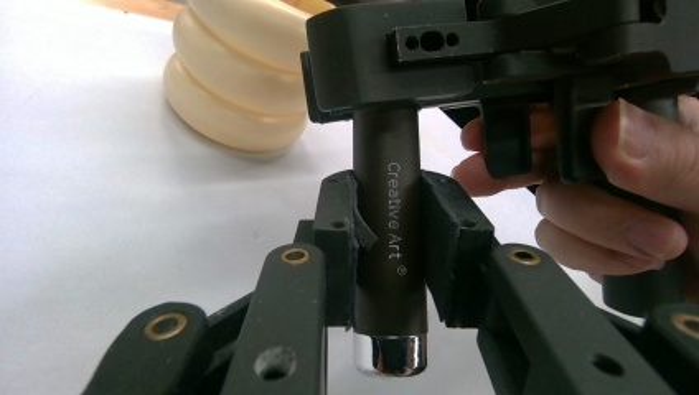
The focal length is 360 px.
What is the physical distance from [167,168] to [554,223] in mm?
198

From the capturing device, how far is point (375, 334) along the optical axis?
0.280 feet

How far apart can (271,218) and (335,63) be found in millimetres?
153

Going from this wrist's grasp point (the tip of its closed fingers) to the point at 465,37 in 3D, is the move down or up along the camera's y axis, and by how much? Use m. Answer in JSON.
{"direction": "up", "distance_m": 0.038}

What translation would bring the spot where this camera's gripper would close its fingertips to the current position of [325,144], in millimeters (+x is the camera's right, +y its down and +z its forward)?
(-31, -49, 199)

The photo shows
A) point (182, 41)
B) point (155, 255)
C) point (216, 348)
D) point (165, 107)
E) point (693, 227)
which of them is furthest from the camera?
point (165, 107)

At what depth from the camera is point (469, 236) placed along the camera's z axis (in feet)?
0.24

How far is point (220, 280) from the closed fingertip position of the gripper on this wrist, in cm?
10.1

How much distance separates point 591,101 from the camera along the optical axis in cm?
10.2

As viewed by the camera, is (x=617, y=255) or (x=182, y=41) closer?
(x=617, y=255)

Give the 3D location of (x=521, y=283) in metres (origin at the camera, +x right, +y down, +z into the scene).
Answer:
(0.030, 0.015, 0.062)

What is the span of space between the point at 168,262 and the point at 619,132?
17.9cm

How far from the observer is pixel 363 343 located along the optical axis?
0.286ft

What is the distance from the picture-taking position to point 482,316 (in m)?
0.08

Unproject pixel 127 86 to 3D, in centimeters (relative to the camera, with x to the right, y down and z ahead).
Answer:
(-14.9, -7.5, 23.9)

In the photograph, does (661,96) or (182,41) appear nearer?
(661,96)

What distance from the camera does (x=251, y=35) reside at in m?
0.19

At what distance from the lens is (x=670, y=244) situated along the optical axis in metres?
0.11

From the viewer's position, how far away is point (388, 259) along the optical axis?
88 mm

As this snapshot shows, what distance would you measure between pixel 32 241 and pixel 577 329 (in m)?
0.19

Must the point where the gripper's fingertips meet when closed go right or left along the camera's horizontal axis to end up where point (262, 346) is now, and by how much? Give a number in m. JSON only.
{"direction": "left", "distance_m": 0.022}

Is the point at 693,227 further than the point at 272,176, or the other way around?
the point at 272,176

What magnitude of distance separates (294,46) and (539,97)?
130mm

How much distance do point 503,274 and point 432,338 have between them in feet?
0.54

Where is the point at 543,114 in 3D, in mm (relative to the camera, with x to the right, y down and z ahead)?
(74, -32, 136)

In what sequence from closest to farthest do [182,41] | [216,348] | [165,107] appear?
1. [216,348]
2. [182,41]
3. [165,107]

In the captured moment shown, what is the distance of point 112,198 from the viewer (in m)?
0.17
